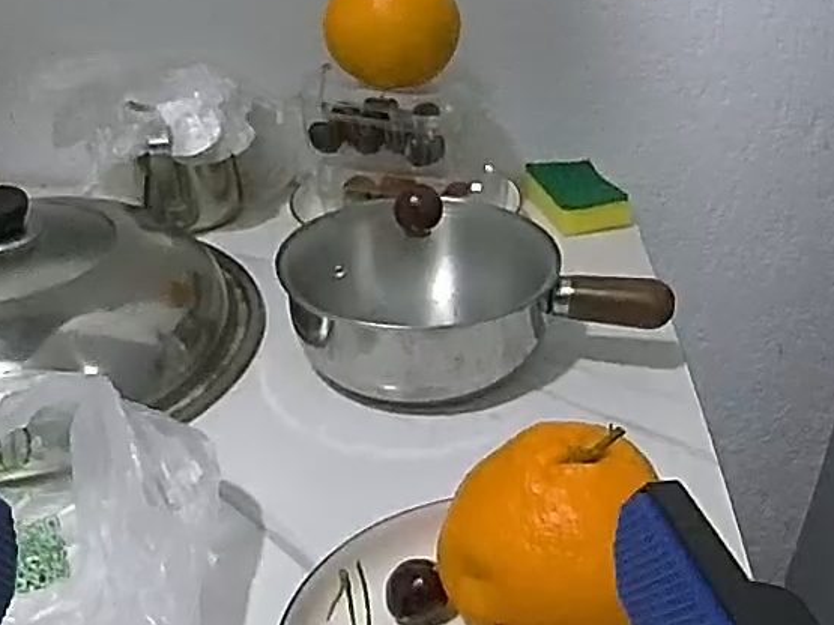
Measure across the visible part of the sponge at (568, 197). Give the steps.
Actual size ≈ 8.4 cm
Edge pixels: (526, 197), (628, 197)
Size in the image = 628 - 526 = 102 px
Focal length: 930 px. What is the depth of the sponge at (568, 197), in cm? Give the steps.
Depth = focal length × actual size / size in the image = 930 × 8.4 / 102 = 76.6 cm
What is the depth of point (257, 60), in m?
0.791
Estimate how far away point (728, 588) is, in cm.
9.0
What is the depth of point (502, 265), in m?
0.564
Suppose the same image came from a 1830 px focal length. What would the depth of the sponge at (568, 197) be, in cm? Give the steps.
Depth = focal length × actual size / size in the image = 1830 × 8.4 / 102 = 150.7 cm
